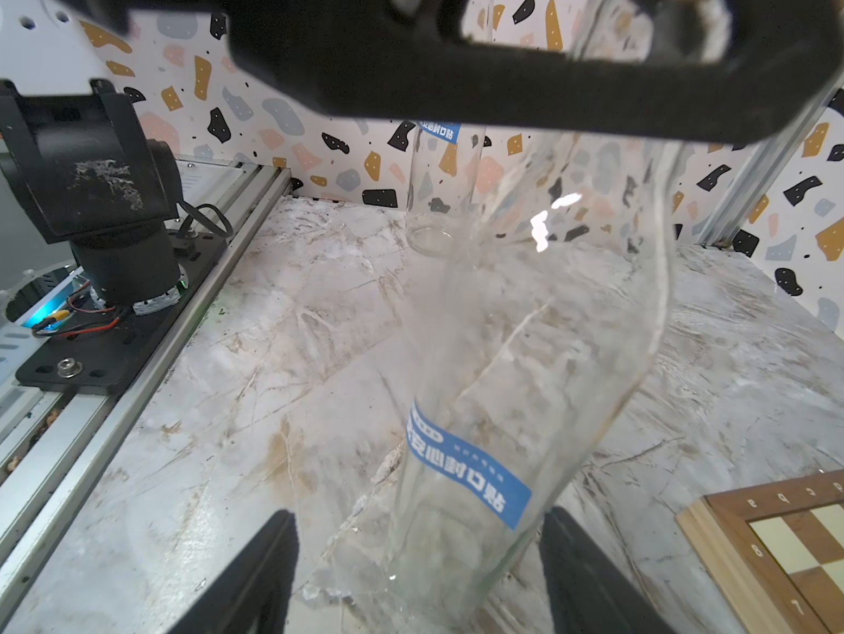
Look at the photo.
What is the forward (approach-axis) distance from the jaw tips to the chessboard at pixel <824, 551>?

2.9 inches

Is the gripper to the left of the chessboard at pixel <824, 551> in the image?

Yep

